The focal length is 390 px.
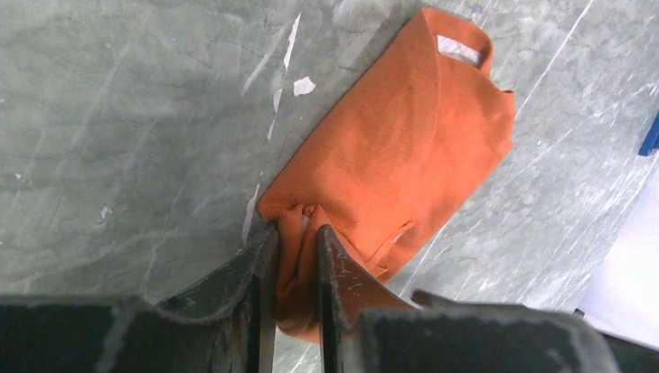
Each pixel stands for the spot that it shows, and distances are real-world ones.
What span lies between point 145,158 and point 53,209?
27 millimetres

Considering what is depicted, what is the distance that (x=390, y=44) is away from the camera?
149 millimetres

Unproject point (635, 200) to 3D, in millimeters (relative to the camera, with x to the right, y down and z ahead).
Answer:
(407, 18, 528)

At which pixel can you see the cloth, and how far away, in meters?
(394,154), 0.154 meters

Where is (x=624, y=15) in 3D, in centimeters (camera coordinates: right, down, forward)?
(19.8, -11.5, 26.7)

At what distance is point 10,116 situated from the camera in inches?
3.44

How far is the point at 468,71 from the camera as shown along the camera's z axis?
173 mm

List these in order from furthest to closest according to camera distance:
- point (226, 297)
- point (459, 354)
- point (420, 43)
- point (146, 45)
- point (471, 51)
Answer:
point (471, 51) > point (420, 43) > point (146, 45) > point (226, 297) > point (459, 354)

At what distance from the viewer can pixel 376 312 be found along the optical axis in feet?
0.111

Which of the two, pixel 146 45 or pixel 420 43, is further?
pixel 420 43

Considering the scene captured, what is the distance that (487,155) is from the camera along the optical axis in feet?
0.665

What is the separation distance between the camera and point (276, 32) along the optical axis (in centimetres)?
11.9

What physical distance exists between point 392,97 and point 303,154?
39 millimetres

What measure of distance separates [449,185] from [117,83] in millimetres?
153

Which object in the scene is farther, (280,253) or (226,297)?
(280,253)

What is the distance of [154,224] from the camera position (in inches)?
4.76

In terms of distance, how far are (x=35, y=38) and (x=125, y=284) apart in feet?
0.249

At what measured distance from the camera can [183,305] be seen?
7.1cm
